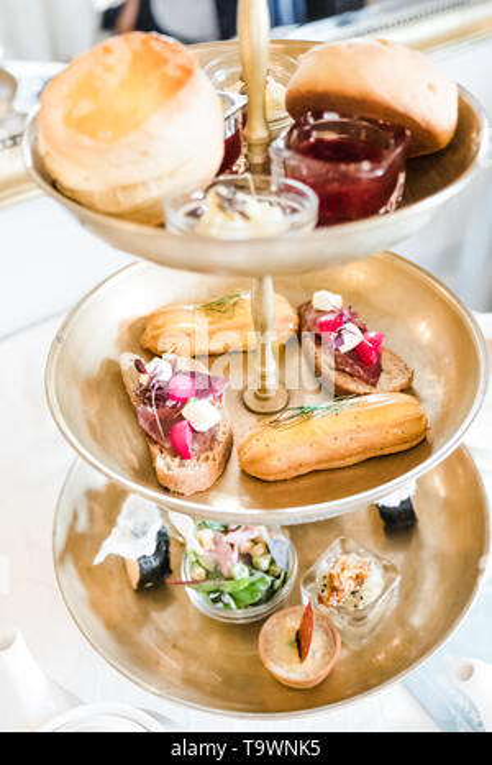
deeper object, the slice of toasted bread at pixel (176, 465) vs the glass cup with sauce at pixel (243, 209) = slice of toasted bread
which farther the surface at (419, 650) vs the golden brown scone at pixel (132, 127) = surface at (419, 650)
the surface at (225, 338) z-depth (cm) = 57.9
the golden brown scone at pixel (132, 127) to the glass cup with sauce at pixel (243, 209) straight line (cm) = 5.2
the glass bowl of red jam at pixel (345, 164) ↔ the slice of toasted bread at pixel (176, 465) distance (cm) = 16.4
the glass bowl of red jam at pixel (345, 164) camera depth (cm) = 41.6
